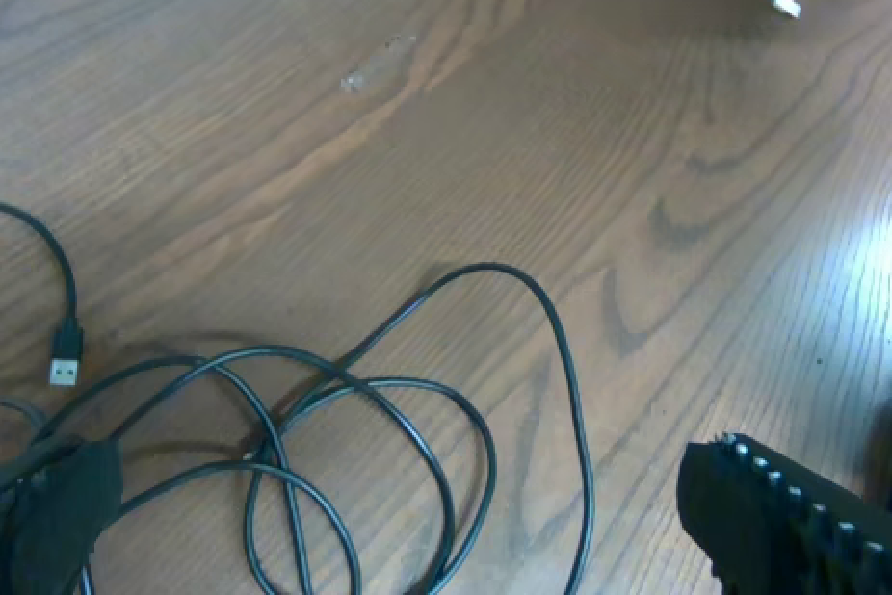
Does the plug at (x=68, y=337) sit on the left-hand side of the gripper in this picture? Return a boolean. True
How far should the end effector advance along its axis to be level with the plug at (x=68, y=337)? Approximately 20.0cm.
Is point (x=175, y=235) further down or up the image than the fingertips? Up.
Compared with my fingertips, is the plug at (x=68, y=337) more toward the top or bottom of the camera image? Top.
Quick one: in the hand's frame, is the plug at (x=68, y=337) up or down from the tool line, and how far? 11.2cm down.
